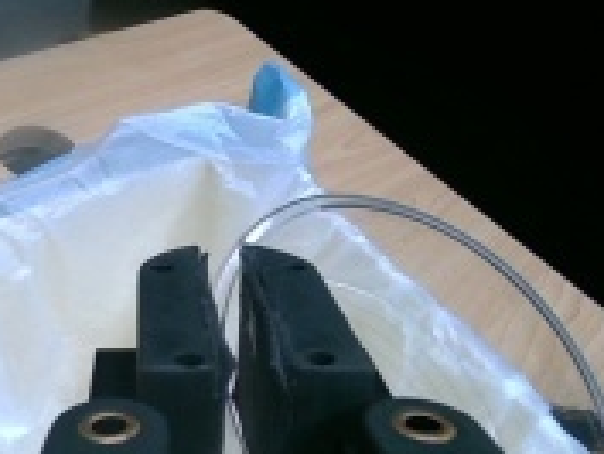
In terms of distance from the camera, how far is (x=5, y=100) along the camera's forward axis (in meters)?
0.44

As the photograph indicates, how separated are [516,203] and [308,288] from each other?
36.68 inches

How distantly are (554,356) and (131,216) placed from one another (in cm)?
33.2

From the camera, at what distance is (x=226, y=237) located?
253mm

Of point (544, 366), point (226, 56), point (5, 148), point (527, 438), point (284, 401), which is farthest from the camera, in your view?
point (226, 56)

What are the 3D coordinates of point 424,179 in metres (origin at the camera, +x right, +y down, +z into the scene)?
(0.084, -0.033, 0.562)

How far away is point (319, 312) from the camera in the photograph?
0.09 m

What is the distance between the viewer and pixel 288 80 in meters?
0.25

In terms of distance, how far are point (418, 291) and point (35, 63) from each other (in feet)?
1.13

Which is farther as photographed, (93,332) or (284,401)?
(93,332)

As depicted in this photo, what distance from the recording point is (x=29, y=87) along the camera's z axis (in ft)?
1.50

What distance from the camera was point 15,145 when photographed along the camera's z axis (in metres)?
0.42

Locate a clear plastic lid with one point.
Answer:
(516, 308)

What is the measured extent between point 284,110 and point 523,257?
1.112 feet

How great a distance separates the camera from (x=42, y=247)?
19.6 centimetres

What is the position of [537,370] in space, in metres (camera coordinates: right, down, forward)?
(0.135, 0.085, 0.468)

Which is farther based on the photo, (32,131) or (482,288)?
(482,288)

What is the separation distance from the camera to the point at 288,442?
0.265 ft
